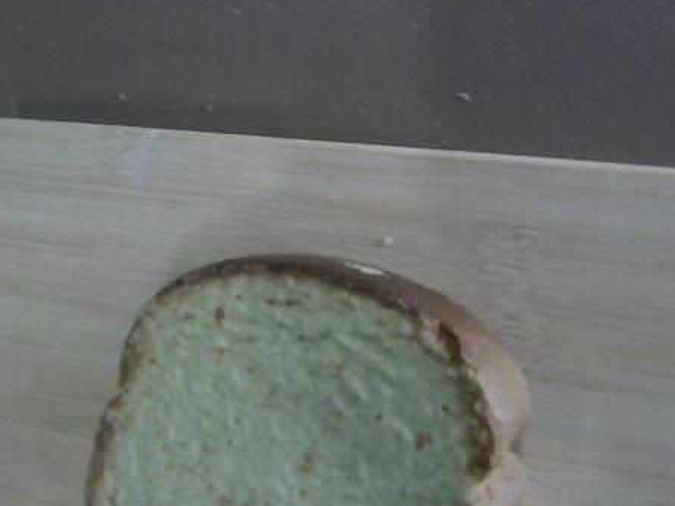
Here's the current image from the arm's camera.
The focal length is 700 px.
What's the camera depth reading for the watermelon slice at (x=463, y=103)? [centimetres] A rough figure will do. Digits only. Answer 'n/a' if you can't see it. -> n/a
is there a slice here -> Yep.
